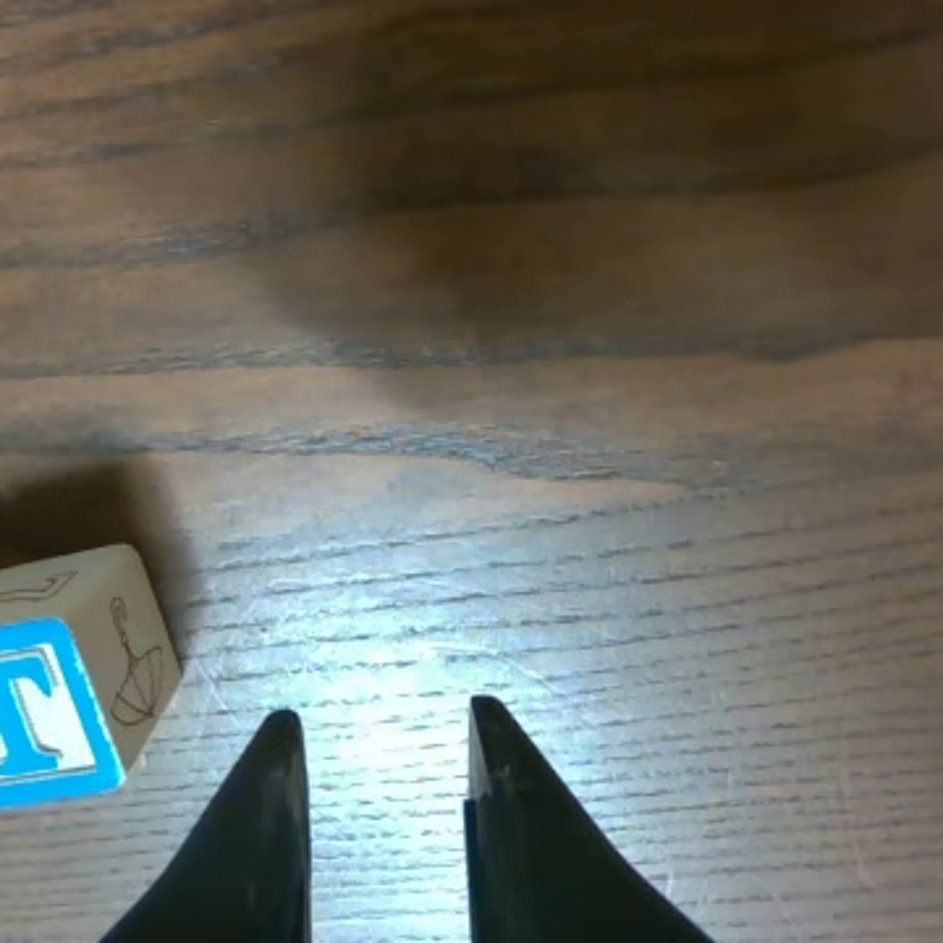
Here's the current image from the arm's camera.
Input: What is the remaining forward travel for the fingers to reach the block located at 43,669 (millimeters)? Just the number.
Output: 31
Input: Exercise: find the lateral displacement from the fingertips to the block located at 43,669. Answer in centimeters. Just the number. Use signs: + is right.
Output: -4.8
